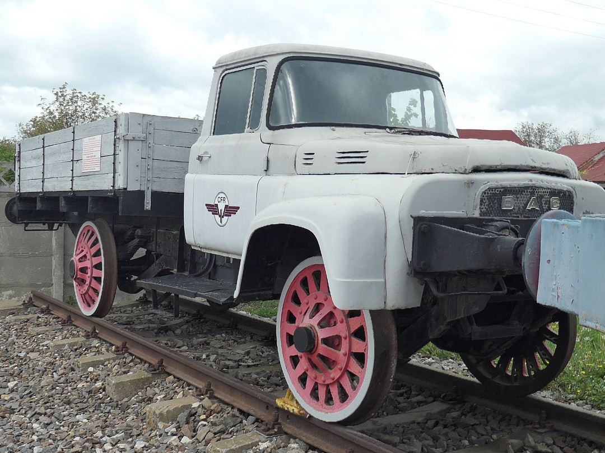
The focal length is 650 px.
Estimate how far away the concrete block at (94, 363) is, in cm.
596.9
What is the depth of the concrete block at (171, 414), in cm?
452.3
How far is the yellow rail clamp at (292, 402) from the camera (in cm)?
415.2
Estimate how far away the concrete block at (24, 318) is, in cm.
799.6
